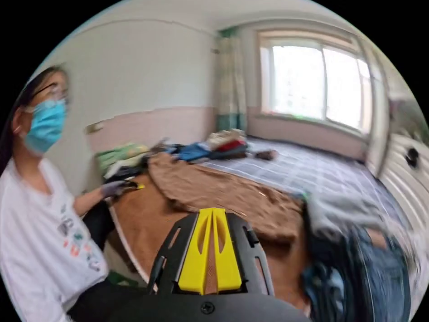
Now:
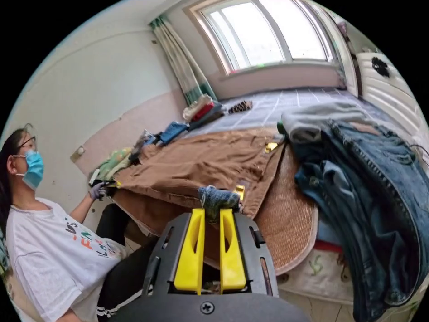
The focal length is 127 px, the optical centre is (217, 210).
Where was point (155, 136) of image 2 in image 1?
[174, 148]
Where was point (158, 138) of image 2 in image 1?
[176, 150]
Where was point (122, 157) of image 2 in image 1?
[134, 153]
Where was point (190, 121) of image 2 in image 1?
[215, 150]
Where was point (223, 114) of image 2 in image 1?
[247, 156]
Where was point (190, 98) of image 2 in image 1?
[222, 122]
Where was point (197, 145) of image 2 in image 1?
[214, 186]
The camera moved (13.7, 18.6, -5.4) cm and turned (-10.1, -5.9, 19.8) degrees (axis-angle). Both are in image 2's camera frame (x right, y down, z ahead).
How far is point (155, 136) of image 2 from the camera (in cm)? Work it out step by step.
In image 1: (174, 148)
Lens distortion: too large to triangulate
Depth ≈ 156.8 cm
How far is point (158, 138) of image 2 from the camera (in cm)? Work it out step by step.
In image 1: (176, 150)
Lens distortion: too large to triangulate
Depth ≈ 163.7 cm
